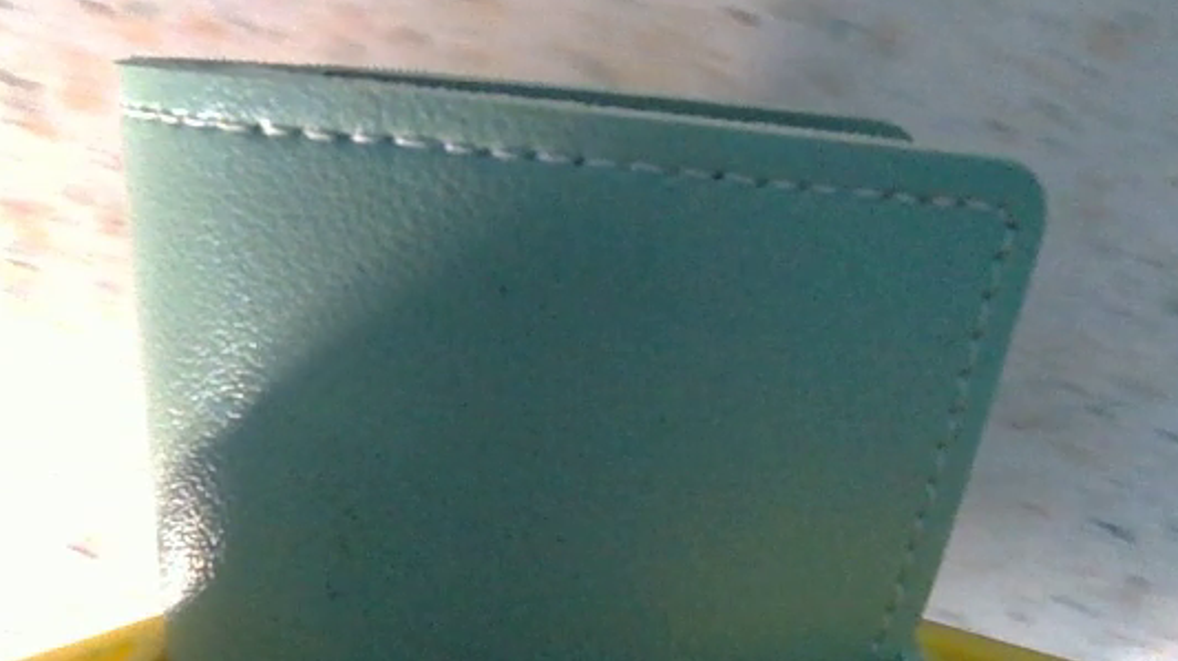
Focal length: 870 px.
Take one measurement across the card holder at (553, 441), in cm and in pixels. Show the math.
True span ≈ 6.3 cm
Edge pixels: (158, 459), (973, 459)
Span in the image = 973 − 158 = 815 px
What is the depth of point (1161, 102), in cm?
9.9
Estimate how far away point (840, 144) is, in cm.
5.6
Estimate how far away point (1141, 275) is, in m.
0.104
